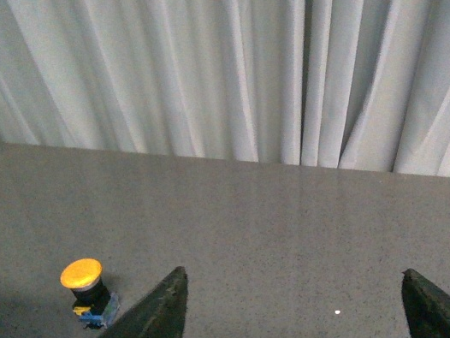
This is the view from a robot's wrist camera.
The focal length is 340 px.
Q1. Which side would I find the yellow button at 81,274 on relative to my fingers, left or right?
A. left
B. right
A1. A

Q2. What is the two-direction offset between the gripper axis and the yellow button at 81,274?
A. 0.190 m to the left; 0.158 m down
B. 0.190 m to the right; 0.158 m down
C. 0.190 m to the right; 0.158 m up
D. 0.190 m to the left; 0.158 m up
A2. A

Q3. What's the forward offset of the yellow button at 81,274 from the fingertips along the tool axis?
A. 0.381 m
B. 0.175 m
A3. B

